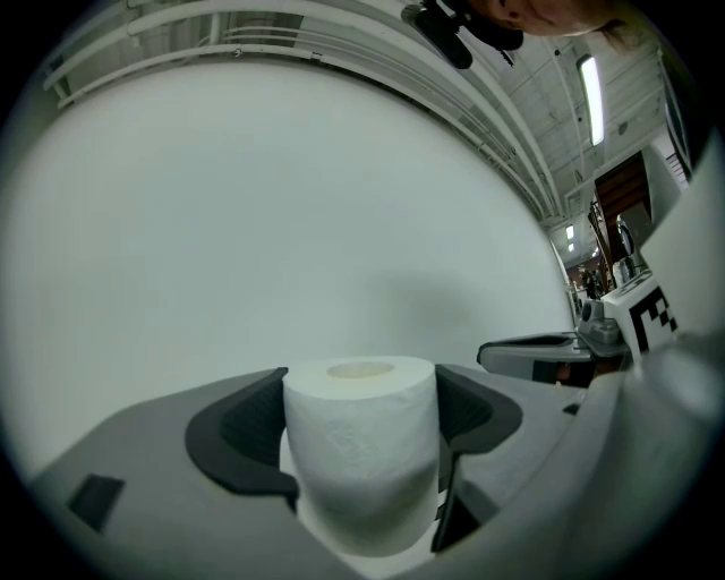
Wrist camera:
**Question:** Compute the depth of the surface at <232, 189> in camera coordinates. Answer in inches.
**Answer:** ~7.9 inches.

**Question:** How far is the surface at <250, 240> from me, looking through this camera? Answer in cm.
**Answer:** ~19.3 centimeters.

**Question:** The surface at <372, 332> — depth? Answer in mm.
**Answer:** ~220 millimeters.

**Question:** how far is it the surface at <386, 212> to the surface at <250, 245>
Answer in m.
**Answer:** ~0.245 meters.

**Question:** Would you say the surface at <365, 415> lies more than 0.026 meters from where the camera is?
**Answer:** Yes.

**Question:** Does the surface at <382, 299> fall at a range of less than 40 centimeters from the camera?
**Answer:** Yes.

